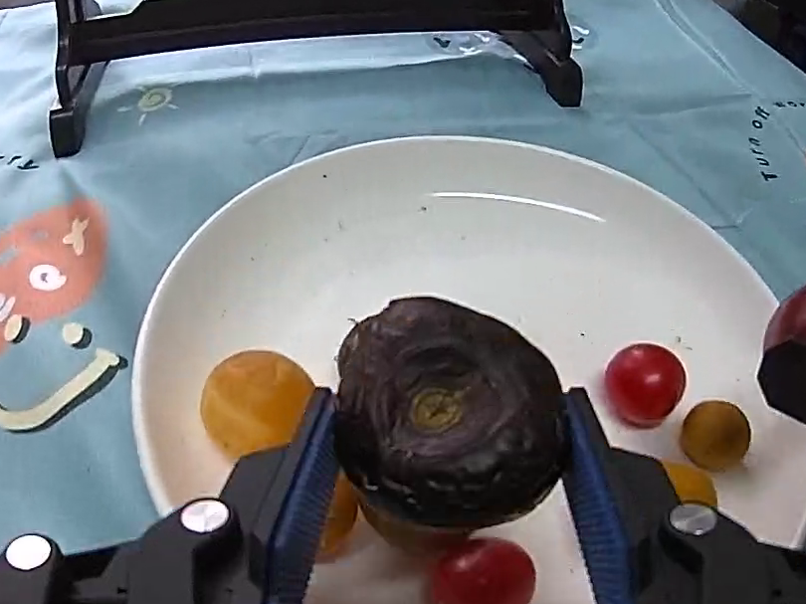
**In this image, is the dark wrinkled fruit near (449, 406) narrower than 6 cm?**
yep

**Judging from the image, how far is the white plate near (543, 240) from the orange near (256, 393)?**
16.4 cm

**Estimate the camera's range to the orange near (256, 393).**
17.9 cm

